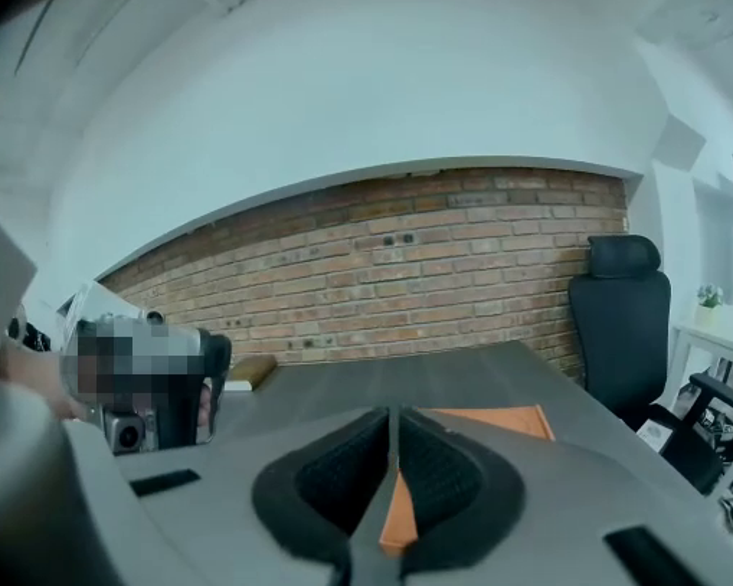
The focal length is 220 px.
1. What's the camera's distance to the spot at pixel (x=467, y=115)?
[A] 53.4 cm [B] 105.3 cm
A
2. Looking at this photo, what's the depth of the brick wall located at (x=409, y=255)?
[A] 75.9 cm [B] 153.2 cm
A
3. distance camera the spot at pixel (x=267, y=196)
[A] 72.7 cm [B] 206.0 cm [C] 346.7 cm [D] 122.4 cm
A
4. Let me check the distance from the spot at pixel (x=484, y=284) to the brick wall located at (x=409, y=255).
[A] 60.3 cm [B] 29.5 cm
B
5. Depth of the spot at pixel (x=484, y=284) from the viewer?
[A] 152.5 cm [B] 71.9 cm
B
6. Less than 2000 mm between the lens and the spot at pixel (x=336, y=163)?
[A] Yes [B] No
A
